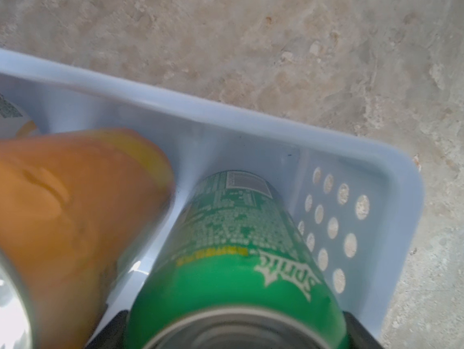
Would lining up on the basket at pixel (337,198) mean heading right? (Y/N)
Y
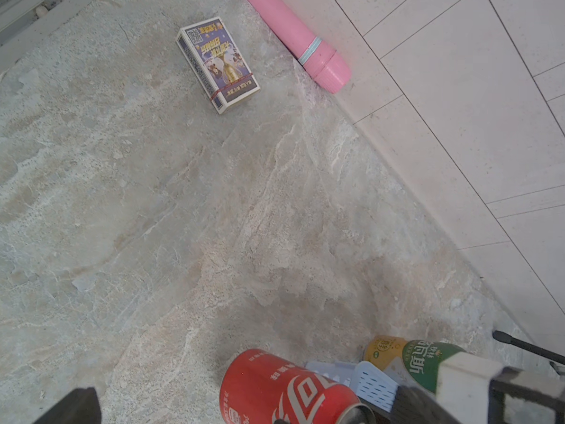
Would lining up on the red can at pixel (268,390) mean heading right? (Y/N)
Y
